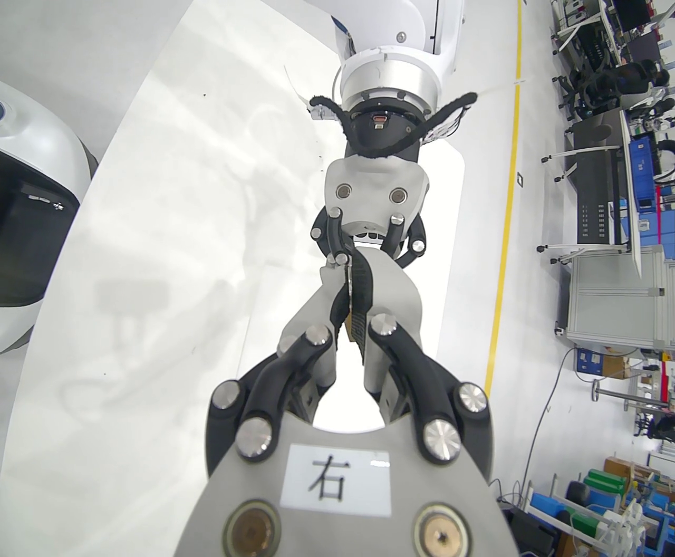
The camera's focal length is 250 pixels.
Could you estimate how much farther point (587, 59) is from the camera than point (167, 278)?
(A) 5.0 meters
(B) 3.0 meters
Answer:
(B) 3.0 meters
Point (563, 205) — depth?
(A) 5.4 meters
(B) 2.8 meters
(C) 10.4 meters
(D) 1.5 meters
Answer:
(B) 2.8 meters
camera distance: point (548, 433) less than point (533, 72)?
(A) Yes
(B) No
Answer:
(A) Yes
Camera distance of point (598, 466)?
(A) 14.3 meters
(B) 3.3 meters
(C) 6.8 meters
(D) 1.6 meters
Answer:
(B) 3.3 meters
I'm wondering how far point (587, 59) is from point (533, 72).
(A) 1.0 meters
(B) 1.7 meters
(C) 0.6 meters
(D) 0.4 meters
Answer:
(B) 1.7 meters
